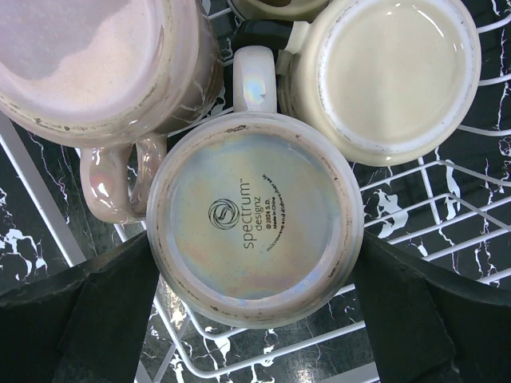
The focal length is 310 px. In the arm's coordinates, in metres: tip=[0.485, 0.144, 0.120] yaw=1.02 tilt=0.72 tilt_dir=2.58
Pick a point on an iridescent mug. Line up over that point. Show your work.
Iridescent mug: at (255, 184)
Spot straight below the gripper: (254, 235)
Offset right in the image ≈ 0.001 m
Offset up in the image ≈ 0.027 m
Image right, in the arm's axes = (cos(yaw), sin(yaw)) = (cos(1.02), sin(1.02)) = (0.523, 0.852)
Image up, in the arm's axes = (-sin(yaw), cos(yaw)) = (-0.852, 0.523)
Move = offset right * image right + offset up * image up = 0.001 * (0.523, 0.852) + 0.027 * (-0.852, 0.523) = (-0.022, 0.015) m
Goal = tip + move = (0.485, 0.144) + (-0.022, 0.015) = (0.463, 0.159) m
Distance to move = sqrt((-0.022)^2 + 0.015^2) = 0.027 m
Already lined up (within 0.02 m)? 0.027 >= 0.02, so no
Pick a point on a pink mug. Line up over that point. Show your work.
Pink mug: at (97, 65)
Spot straight below the gripper: (254, 235)
Offset right in the image ≈ -0.052 m
Offset up in the image ≈ 0.069 m
Image right, in the arm's axes = (cos(yaw), sin(yaw)) = (cos(1.02), sin(1.02)) = (0.523, 0.852)
Image up, in the arm's axes = (-sin(yaw), cos(yaw)) = (-0.852, 0.523)
Move = offset right * image right + offset up * image up = -0.052 * (0.523, 0.852) + 0.069 * (-0.852, 0.523) = (-0.086, -0.008) m
Goal = tip + move = (0.485, 0.144) + (-0.086, -0.008) = (0.399, 0.136) m
Distance to move = sqrt((-0.086)^2 + (-0.008)^2) = 0.086 m
Already lined up (within 0.02 m)? 0.086 >= 0.02, so no
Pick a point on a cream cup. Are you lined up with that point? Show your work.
Cream cup: at (392, 71)
Spot straight below the gripper: (254, 235)
Offset right in the image ≈ 0.060 m
Offset up in the image ≈ 0.074 m
Image right, in the arm's axes = (cos(yaw), sin(yaw)) = (cos(1.02), sin(1.02)) = (0.523, 0.852)
Image up, in the arm's axes = (-sin(yaw), cos(yaw)) = (-0.852, 0.523)
Move = offset right * image right + offset up * image up = 0.060 * (0.523, 0.852) + 0.074 * (-0.852, 0.523) = (-0.032, 0.090) m
Goal = tip + move = (0.485, 0.144) + (-0.032, 0.090) = (0.453, 0.234) m
Distance to move = sqrt((-0.032)^2 + 0.090^2) = 0.096 m
Lined up (within 0.02 m)? 0.096 >= 0.02, so no
